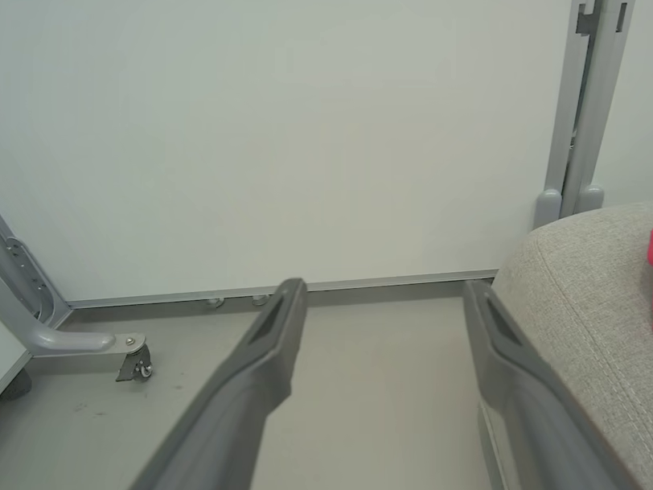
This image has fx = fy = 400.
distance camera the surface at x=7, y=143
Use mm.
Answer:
About 670 mm from the camera.
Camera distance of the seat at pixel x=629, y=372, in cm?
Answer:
Its depth is about 22.4 cm.
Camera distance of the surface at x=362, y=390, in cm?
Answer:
Roughly 63.5 cm.
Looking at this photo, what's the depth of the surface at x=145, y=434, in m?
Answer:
Depth: 0.648 m.
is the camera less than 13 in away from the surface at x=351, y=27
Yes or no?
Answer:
no
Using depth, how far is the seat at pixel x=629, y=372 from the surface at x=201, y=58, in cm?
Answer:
About 60.0 cm apart.
